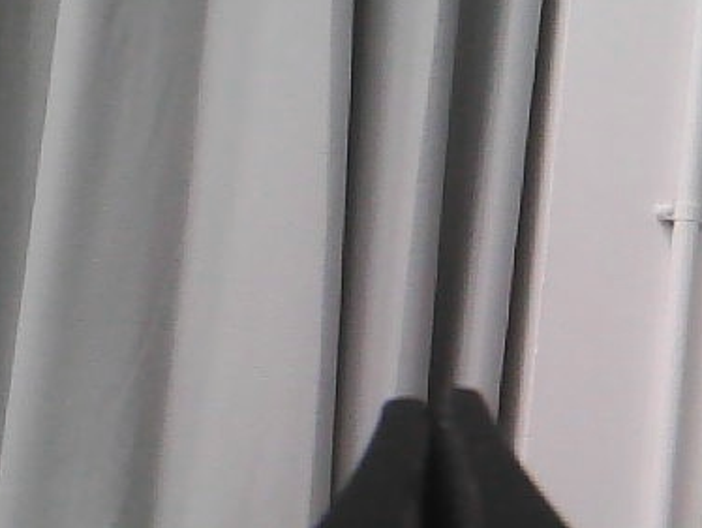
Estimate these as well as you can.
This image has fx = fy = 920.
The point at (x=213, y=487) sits 0.745 meters from the camera.
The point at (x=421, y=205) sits 0.734 meters from the camera.
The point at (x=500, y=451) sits 0.098 meters from the camera.
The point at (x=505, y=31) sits 0.744 meters from the camera.
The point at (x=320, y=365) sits 0.723 meters from the camera.
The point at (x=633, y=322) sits 0.755 meters from the camera.
